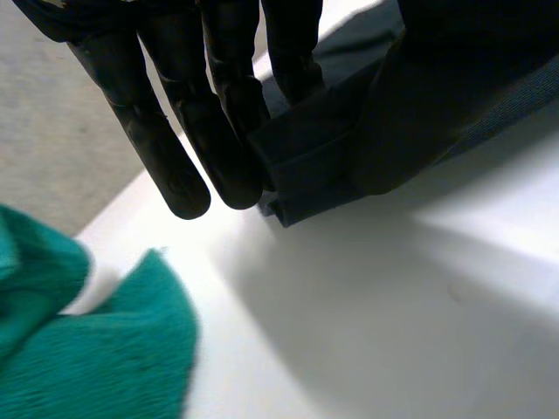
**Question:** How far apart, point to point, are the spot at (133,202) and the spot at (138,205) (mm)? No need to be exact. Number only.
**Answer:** 22

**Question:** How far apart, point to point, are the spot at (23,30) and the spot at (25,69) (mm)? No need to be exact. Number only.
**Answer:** 47

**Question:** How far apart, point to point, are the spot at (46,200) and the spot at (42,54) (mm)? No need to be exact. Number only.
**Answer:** 199

